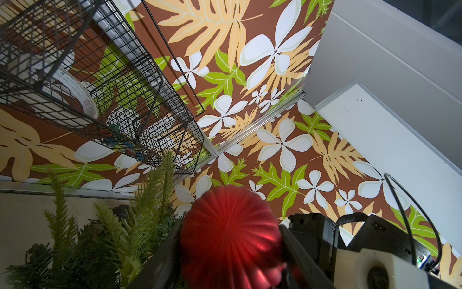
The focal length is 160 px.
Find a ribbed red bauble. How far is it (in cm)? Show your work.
Pixel: (230, 235)
Edges: (180, 237), (281, 237)
Size in the image = 281 - 180 = 101 px
Physical size ≈ 4.7 cm
Distance = focal length × physical size / size in the image = 160 × 4.7 / 101 = 7.4 cm
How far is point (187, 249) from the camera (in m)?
0.071
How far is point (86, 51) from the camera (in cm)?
26.9
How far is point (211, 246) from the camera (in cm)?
6.9
